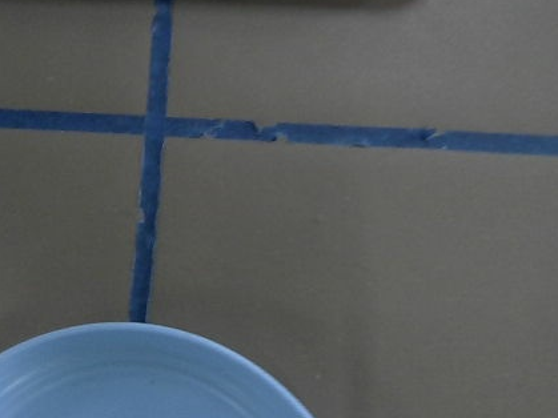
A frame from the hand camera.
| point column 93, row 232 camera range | 28.5 cm |
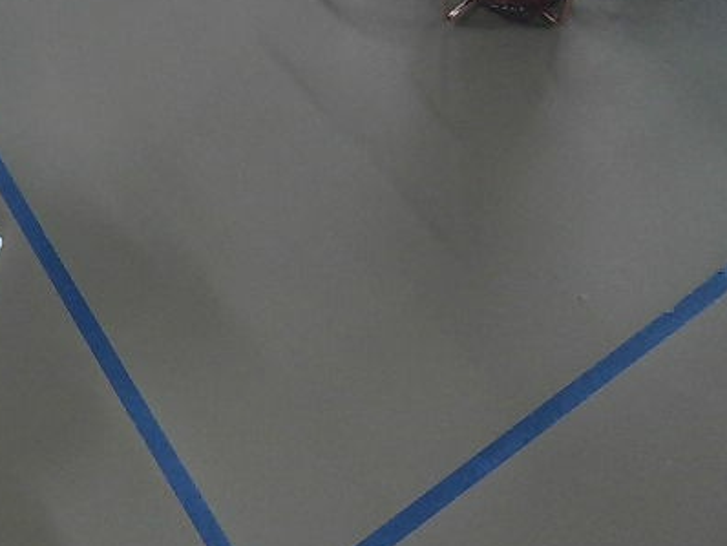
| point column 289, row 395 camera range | 41.2 cm |
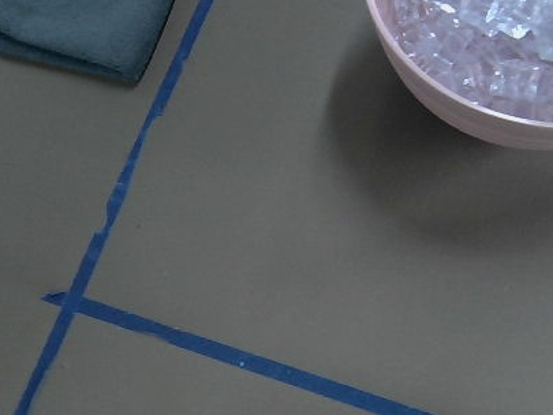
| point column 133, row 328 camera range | 37.6 cm |
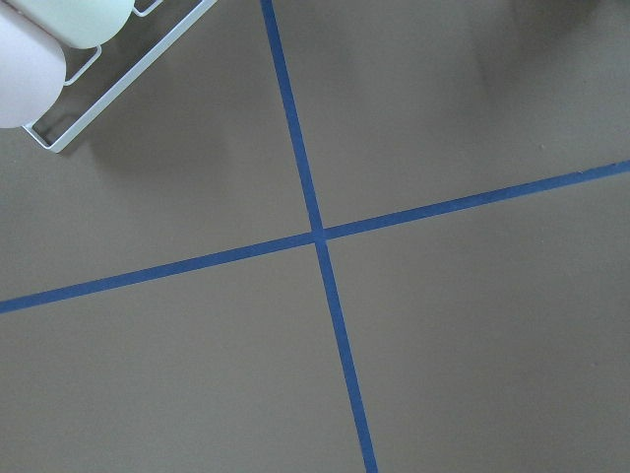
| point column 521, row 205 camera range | 39.6 cm |
